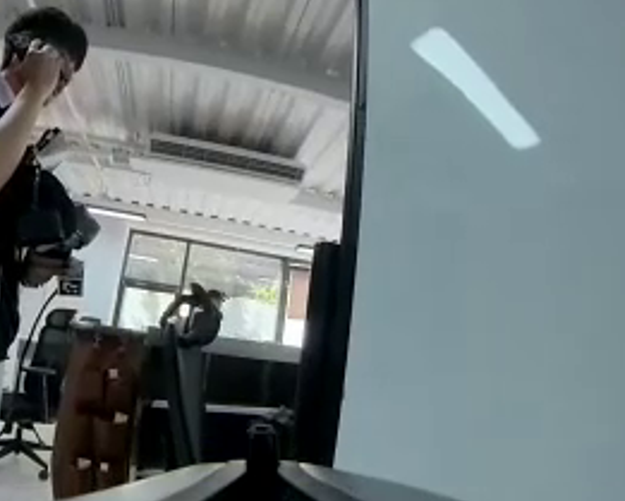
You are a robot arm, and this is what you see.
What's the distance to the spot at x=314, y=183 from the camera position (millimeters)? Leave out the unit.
3958
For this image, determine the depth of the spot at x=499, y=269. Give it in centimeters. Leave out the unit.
14.7
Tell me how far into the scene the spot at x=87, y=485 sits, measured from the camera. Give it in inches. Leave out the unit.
42.7
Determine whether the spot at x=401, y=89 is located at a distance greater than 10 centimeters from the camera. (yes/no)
yes
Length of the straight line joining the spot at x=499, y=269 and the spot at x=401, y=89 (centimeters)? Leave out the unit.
15.6
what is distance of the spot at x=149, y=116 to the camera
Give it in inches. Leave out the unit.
115.2
